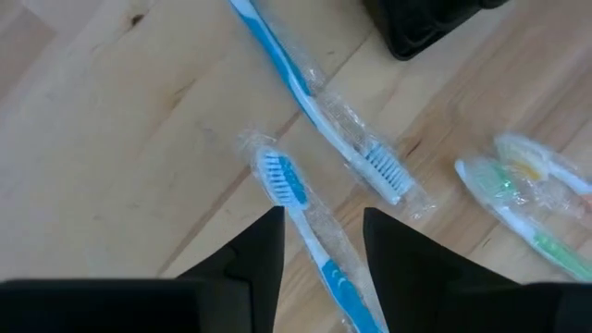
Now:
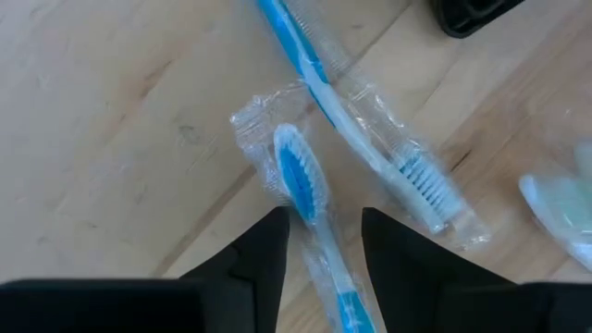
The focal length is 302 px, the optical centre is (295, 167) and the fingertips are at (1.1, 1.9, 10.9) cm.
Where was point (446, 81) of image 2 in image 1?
[395, 92]
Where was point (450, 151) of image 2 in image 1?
[402, 143]
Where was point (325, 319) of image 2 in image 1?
[315, 277]
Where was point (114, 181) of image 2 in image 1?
[151, 171]
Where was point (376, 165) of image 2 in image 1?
[346, 153]
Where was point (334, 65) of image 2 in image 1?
[314, 82]
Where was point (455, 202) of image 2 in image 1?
[408, 180]
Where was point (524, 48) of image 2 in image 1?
[452, 66]
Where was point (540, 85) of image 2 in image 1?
[465, 93]
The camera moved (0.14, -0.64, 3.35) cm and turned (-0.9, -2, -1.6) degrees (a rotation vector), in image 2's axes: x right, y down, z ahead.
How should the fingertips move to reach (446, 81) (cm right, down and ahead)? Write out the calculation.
Match in image 1: (395, 92)
Lens distortion: small
Corrected for the turn = (395, 92) rotated by (0.9, 2, 1.6) degrees = (409, 89)
Parallax in x = 409 - 446 = -37 px
Pixels from centre = 409 - 295 = 114 px
Depth = (focal length · move right - pixels from centre · move ahead) / parallax = (302 · 0.14 - 114 · 3.35) / (-37) = (42.28 - 381.9) / (-37) = -339.62 / (-37) = 9.2 cm
Right of the camera = (x - centre x) · depth / focal length = (446 - 295) · 9.2 / 302 = 4.6 cm
Down from the camera = (y - centre y) · depth / focal length = (81 - 167) · 9.2 / 302 = -2.6 cm
Offset = (right, down, depth) - fingertips = (4.6, -2.6, 9.2) - (1.1, 1.9, 10.9) = (3.5, -4.5, -1.7) cm
Would closing now pinch that exact spot? no
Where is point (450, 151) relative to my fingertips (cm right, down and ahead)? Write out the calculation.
Match in image 1: (402, 143)
Lens distortion: small
Corrected for the turn = (402, 143) rotated by (0.9, 2, 1.6) degrees = (415, 141)
Parallax in x = 415 - 450 = -35 px
Pixels from centre = 415 - 295 = 120 px
Depth = (focal length · move right - pixels from centre · move ahead) / parallax = (302 · 0.14 - 120 · 3.35) / (-35) = (42.28 - 402) / (-35) = -359.72 / (-35) = 10.3 cm
Right of the camera = (x - centre x) · depth / focal length = (450 - 295) · 10.3 / 302 = 5.3 cm
Down from the camera = (y - centre y) · depth / focal length = (151 - 167) · 10.3 / 302 = -0.5 cm
Offset = (right, down, depth) - fingertips = (5.3, -0.5, 10.3) - (1.1, 1.9, 10.9) = (4.2, -2.4, -0.6) cm
Would closing now pinch that exact spot? no
